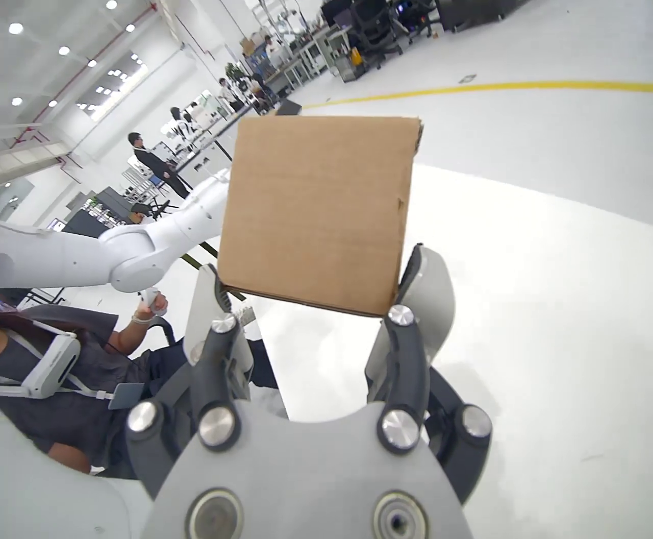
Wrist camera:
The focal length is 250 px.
Work out how far the seated person at pixel (109, 367) is from the camera's viewpoint. Report lengths in centimeters. Round it.
Roughly 67 centimeters
Compute the norm of the vector from the surface at (291, 63) to the carton at pixel (315, 208). Report lengths in centimeters. Round it.
Roughly 591 centimeters
Depth of the carton at pixel (315, 208) from the viewer? Report lengths in centimeters. Round it.
Roughly 10 centimeters
So how far away from us is the surface at (485, 229) in this picture? Report lengths in centimeters. Round it.
Roughly 42 centimeters
